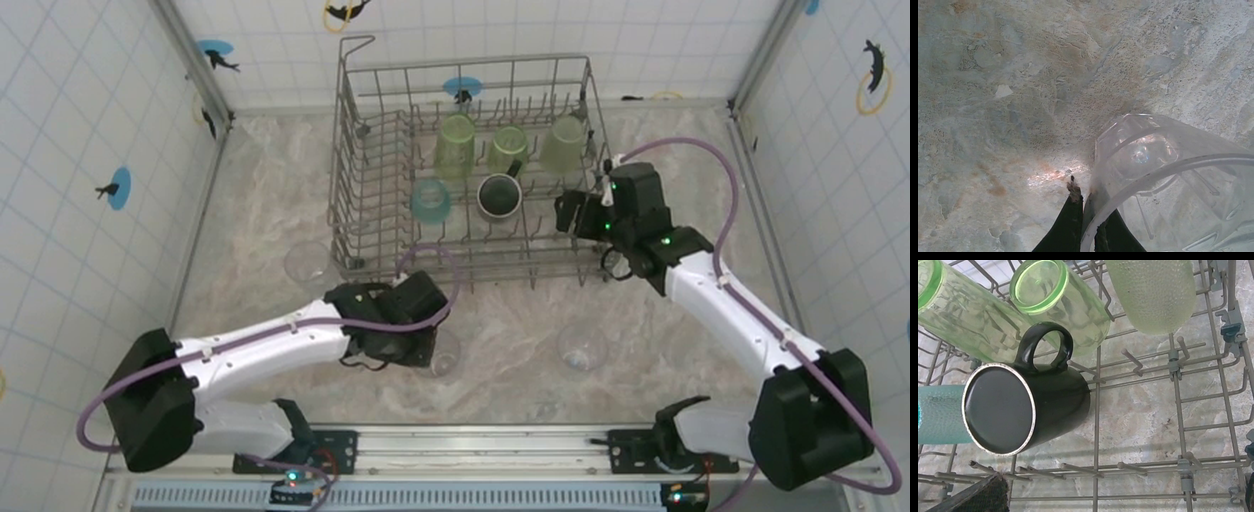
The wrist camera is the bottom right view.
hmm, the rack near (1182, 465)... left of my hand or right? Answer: Right
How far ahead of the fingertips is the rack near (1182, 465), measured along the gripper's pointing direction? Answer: Roughly 0.095 m
